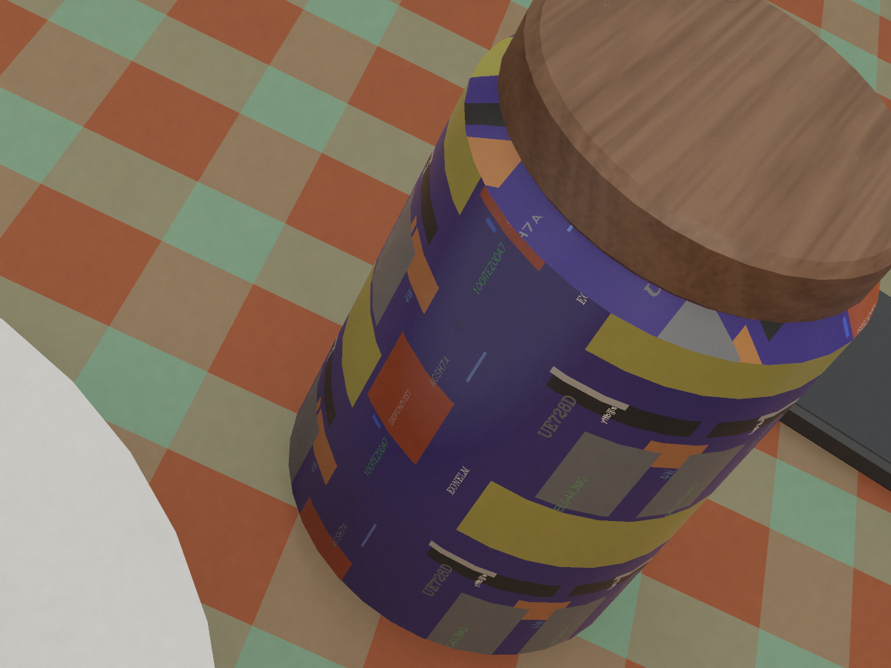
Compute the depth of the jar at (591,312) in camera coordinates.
23.5 centimeters

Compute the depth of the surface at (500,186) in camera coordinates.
24.1 centimeters

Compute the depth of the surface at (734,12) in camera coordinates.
26.9 centimeters

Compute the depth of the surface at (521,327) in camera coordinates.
24.5 centimeters

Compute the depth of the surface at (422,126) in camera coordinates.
42.5 centimeters

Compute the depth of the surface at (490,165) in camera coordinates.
24.3 centimeters

